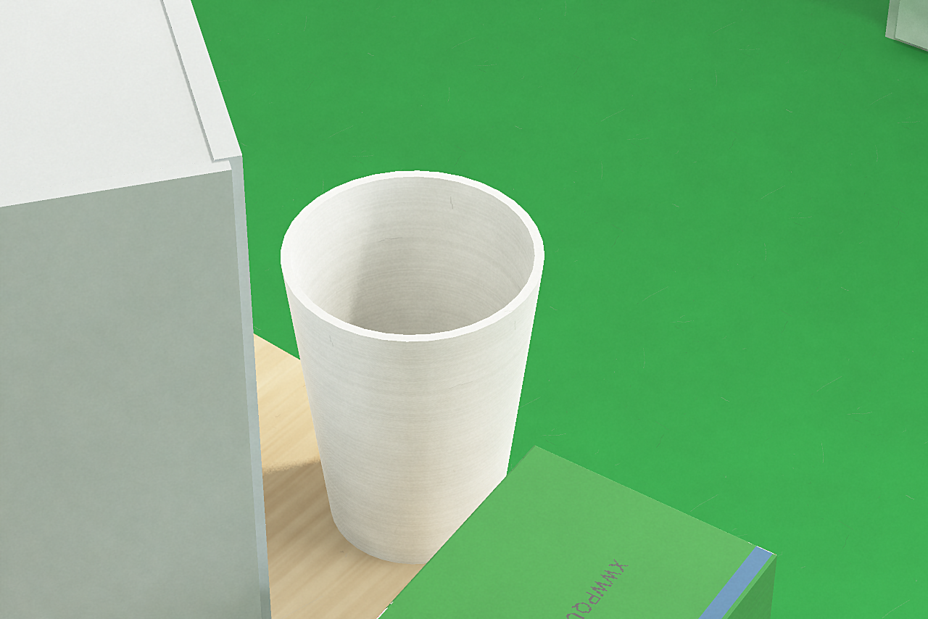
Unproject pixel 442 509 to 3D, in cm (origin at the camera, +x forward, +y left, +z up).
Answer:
(91.1, 0.7, -6.5)

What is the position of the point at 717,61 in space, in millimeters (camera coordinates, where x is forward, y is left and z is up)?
(2424, -219, 215)

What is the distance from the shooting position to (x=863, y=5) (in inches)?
97.93

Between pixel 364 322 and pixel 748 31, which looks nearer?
pixel 364 322

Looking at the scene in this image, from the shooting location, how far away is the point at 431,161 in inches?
91.31

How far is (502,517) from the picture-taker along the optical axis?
660 mm

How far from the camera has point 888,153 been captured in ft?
7.641

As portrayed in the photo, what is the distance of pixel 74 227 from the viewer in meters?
0.574

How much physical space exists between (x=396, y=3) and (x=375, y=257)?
1586 millimetres

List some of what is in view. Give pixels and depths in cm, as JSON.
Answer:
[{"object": "cup", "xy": [412, 393], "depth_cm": 86.5}]

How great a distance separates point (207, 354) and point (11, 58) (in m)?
0.076

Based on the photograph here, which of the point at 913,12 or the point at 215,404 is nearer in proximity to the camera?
the point at 215,404

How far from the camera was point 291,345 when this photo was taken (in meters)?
2.149

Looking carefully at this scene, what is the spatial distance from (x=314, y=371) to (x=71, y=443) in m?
0.272

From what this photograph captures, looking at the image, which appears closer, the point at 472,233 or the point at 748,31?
the point at 472,233

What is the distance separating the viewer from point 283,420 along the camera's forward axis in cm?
98.2

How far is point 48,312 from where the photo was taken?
0.587m

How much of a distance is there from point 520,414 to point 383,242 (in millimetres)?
1179
